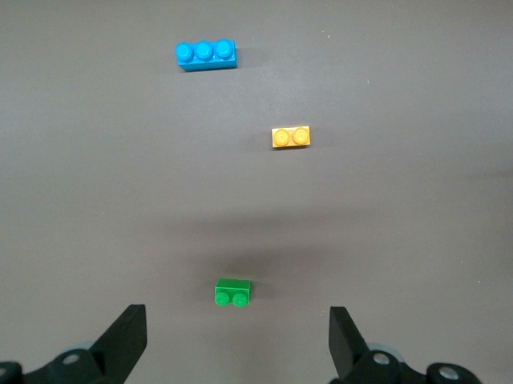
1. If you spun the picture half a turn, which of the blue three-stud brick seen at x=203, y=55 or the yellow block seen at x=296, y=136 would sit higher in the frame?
the yellow block
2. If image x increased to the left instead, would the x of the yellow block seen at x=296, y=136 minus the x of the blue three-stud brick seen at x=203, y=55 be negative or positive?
negative
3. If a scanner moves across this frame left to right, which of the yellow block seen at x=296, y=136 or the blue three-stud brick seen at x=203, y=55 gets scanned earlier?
the blue three-stud brick
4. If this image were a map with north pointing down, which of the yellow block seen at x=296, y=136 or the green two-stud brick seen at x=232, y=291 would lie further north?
the green two-stud brick
